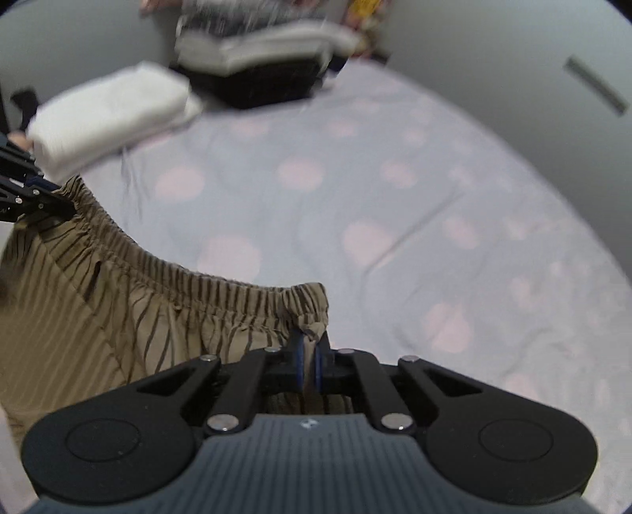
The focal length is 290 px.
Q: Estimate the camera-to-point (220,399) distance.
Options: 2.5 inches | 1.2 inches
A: 2.5 inches
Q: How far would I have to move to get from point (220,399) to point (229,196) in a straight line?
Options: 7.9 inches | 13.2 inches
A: 13.2 inches
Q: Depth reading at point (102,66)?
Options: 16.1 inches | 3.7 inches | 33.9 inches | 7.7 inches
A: 33.9 inches
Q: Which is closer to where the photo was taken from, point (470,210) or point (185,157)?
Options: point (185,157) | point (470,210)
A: point (185,157)
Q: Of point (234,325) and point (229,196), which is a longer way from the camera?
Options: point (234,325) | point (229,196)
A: point (229,196)
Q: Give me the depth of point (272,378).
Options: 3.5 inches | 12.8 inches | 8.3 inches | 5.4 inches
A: 3.5 inches
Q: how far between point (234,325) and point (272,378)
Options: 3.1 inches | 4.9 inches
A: 3.1 inches
